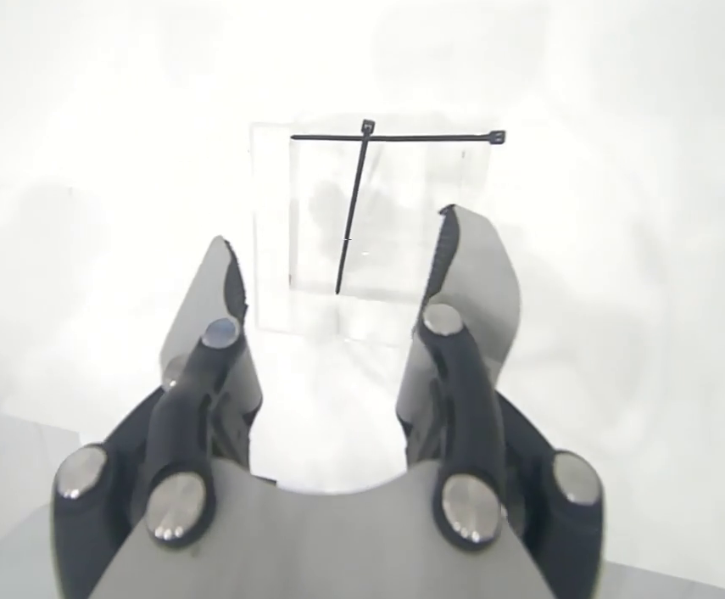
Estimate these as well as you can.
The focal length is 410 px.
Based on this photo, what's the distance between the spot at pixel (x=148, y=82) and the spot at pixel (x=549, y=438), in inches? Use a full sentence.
Measured in 3D, the distance from the spot at pixel (x=148, y=82) to the spot at pixel (x=549, y=438) is 11.1 in.
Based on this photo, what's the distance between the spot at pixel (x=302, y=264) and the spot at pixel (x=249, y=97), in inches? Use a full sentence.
Measured in 3D, the distance from the spot at pixel (x=302, y=264) to the spot at pixel (x=249, y=97) is 3.5 in.
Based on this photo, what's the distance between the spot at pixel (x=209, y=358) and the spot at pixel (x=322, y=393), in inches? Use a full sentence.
Measured in 3D, the distance from the spot at pixel (x=209, y=358) to the spot at pixel (x=322, y=393) is 6.6 in.
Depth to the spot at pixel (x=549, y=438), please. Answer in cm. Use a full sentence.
From the lens, the spot at pixel (x=549, y=438) is about 22.3 cm away.
